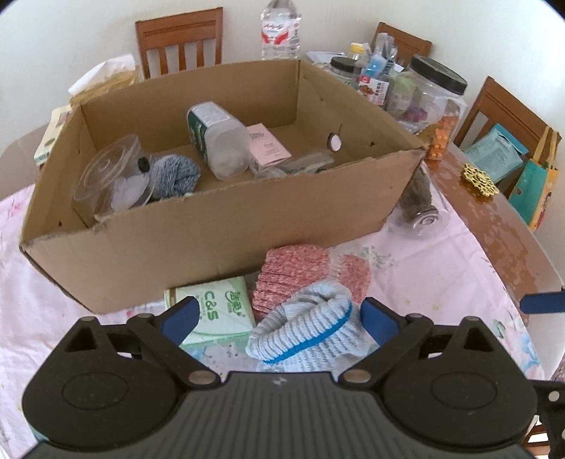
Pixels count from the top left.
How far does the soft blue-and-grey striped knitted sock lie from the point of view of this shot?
0.128 meters.

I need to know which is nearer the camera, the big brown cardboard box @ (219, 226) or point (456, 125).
The big brown cardboard box @ (219, 226).

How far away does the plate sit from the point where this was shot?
Plate not found.

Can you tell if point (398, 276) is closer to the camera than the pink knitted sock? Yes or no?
No.

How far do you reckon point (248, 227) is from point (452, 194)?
0.314 meters.

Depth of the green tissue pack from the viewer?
0.178 meters.

